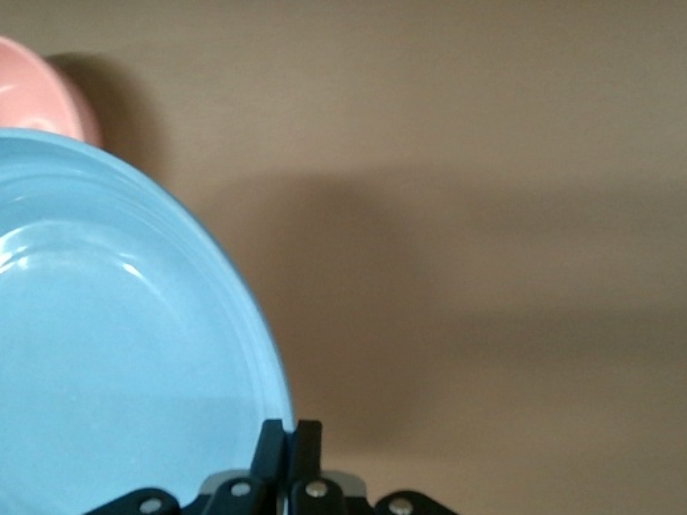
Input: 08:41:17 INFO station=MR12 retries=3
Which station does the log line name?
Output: The log line names station MR12.
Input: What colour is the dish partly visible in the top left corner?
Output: The dish in the top left corner is pink.
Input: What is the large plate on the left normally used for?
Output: It is normally used for serving or eating food.
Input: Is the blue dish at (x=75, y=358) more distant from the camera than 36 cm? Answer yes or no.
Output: no
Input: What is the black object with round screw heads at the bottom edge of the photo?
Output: It is a gripper.
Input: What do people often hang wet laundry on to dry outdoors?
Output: A clothesline.
